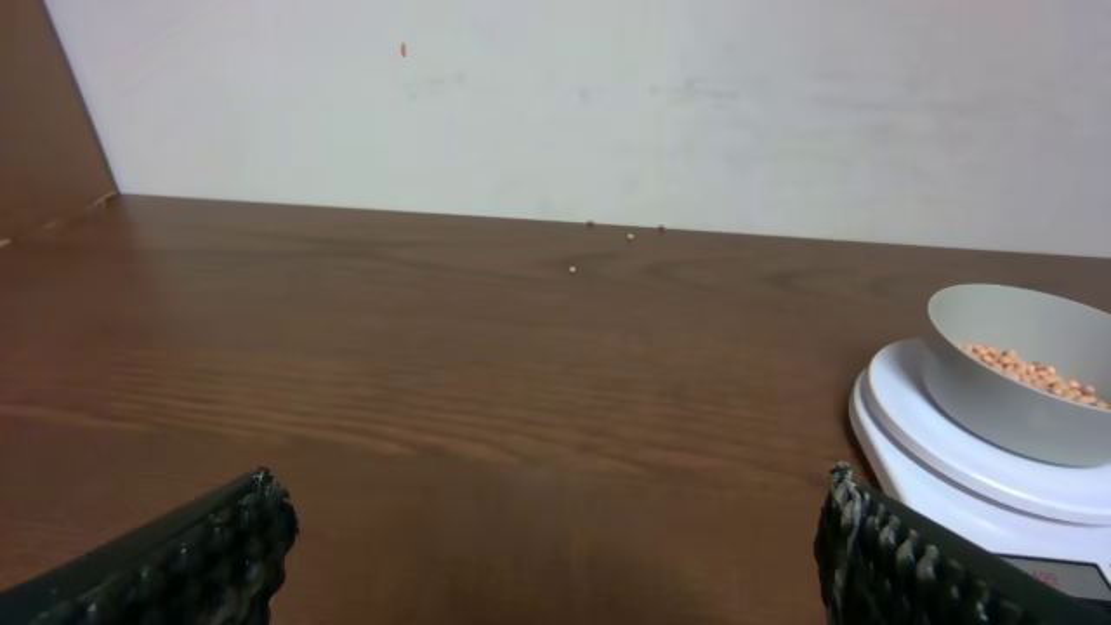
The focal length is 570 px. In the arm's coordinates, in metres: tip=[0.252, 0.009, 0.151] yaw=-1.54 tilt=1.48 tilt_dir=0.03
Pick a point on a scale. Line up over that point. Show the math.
Scale: pixel (1025, 506)
Going straight down, the gripper lands: below the image
Error right in the image ≈ 0.227 m
Error up in the image ≈ 0.119 m
Image right, in the arm's axes = (cos(yaw), sin(yaw)) = (cos(-1.54), sin(-1.54)) = (0.031, -1.000)
Image up, in the arm's axes = (-sin(yaw), cos(yaw)) = (1.000, 0.031)
Move = error right × image right + error up × image up = 0.227 × (0.031, -1.000) + 0.119 × (1.000, 0.031) = (0.126, -0.223) m
Target = tip + move = (0.252, 0.009) + (0.126, -0.223) = (0.378, -0.214) m
Distance to move = √(0.126² + (-0.223)²) = 0.256 m
Lined up before moving (within 0.02 m)? 0.256 ≥ 0.02, so no
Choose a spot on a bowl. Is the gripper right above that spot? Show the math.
Bowl: pixel (1035, 424)
Going straight down, the gripper lands: below the image
Error right in the image ≈ 0.228 m
Error up in the image ≈ 0.136 m
Image right, in the arm's axes = (cos(yaw), sin(yaw)) = (cos(-1.54), sin(-1.54)) = (0.031, -1.000)
Image up, in the arm's axes = (-sin(yaw), cos(yaw)) = (1.000, 0.031)
Move = error right × image right + error up × image up = 0.228 × (0.031, -1.000) + 0.136 × (1.000, 0.031) = (0.143, -0.224) m
Target = tip + move = (0.252, 0.009) + (0.143, -0.224) = (0.395, -0.215) m
Distance to move = √(0.143² + (-0.224)²) = 0.266 m
Lined up (within 0.02 m)? 0.266 ≥ 0.02, so no
